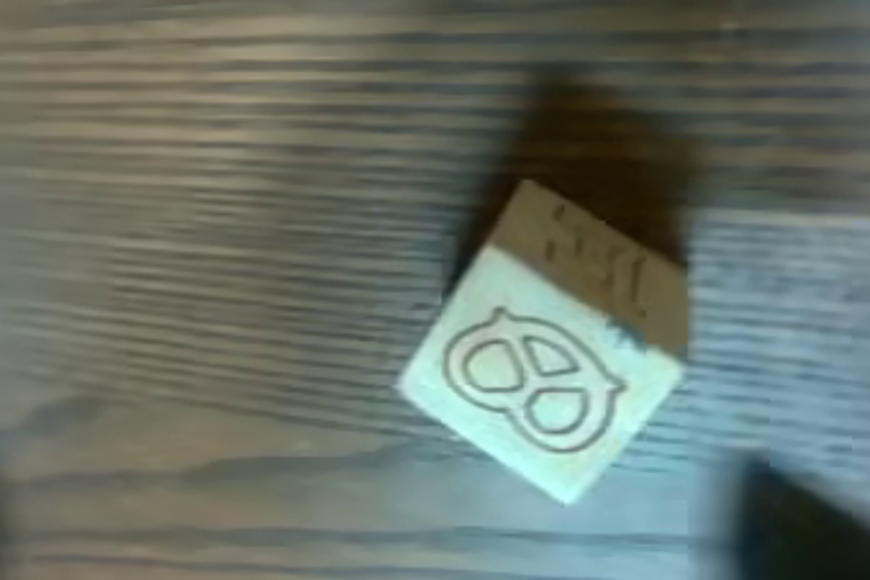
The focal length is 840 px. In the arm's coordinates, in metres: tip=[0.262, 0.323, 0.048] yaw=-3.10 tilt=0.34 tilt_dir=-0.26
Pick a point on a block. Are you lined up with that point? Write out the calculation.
Block: pixel (545, 370)
Spot straight below the gripper: (411, 375)
Gap right in the picture ~ 0.018 m
Gap up in the picture ~ 0.004 m
Picture right, in the arm's axes = (cos(yaw), sin(yaw)) = (cos(-3.10), sin(-3.10)) = (-0.999, -0.042)
Picture up, in the arm's axes = (-sin(yaw), cos(yaw)) = (0.042, -0.999)
Move = gap right * picture right + gap up * picture up = 0.018 * (-0.999, -0.042) + 0.004 * (0.042, -0.999) = (-0.018, -0.005) m
Goal = tip + move = (0.262, 0.323) + (-0.018, -0.005) = (0.244, 0.318) m
Distance to move = sqrt((-0.018)**2 + (-0.005)**2) = 0.019 m
Lined up (within 0.02 m)? 0.019 < 0.02, so yes
